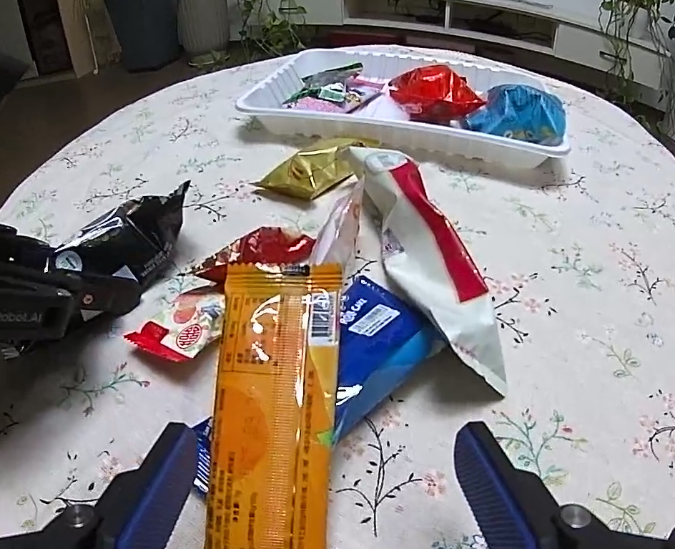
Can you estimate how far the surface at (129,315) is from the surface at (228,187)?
Around 12.6 centimetres.
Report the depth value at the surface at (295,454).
Maybe 13.1 centimetres.
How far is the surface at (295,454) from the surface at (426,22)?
I'd say 218.5 centimetres.
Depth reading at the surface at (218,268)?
About 21.0 centimetres.
